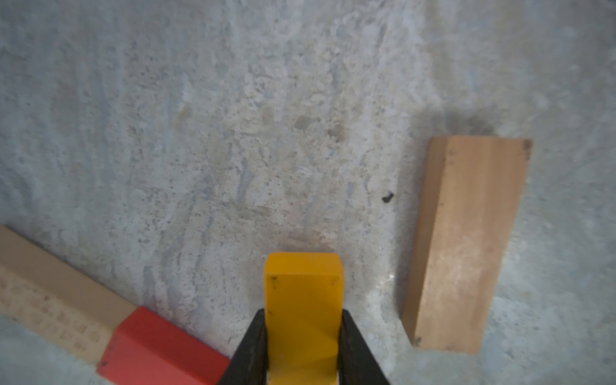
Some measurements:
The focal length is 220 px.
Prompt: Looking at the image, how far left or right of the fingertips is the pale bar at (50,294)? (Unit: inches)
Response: left 4.2 in

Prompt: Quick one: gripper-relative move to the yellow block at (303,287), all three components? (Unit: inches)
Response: left 0.0 in, up 1.1 in and back 0.4 in

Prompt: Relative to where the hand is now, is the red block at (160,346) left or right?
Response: left

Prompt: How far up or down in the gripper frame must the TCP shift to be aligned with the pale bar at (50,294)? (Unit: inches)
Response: up 0.5 in

